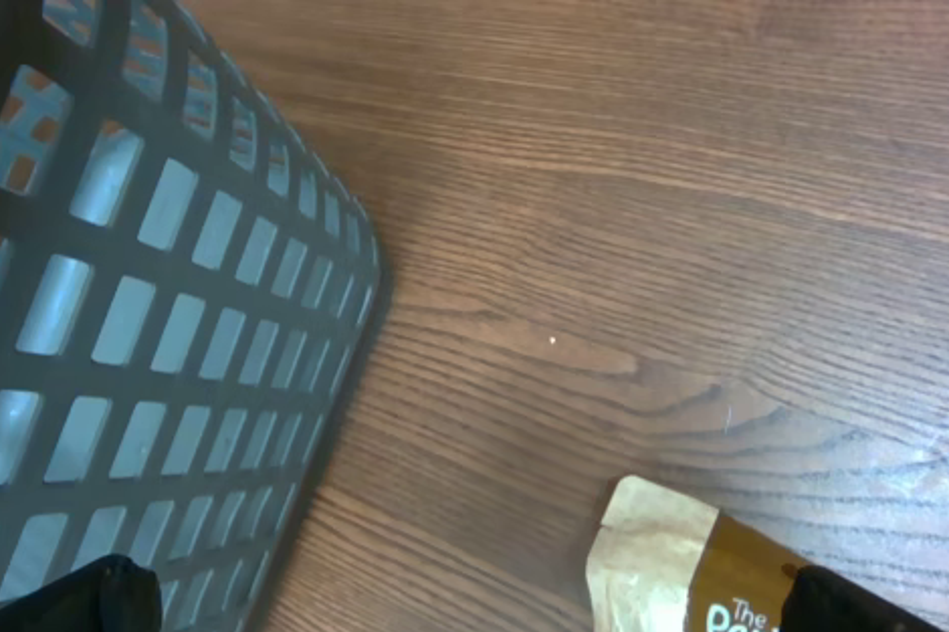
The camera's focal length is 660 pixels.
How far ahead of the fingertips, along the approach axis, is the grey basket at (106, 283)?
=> That'd be 98 millimeters.
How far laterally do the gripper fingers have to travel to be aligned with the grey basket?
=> Looks like 97 millimeters to the left.
